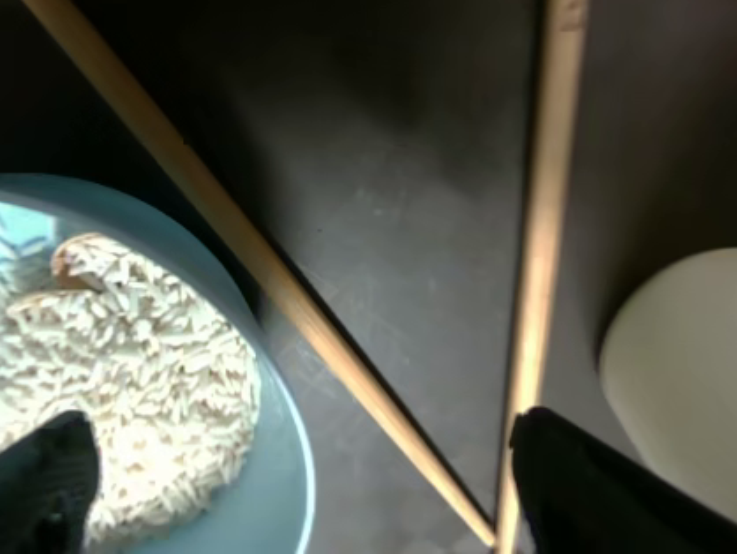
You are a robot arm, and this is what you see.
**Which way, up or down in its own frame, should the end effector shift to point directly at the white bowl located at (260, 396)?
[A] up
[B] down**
B

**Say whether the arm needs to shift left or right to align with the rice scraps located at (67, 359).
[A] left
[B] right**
A

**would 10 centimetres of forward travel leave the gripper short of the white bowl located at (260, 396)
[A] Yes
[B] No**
B

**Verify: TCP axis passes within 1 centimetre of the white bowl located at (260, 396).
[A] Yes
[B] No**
B

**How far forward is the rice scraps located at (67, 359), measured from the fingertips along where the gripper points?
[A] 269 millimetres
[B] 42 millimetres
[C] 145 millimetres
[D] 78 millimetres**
B

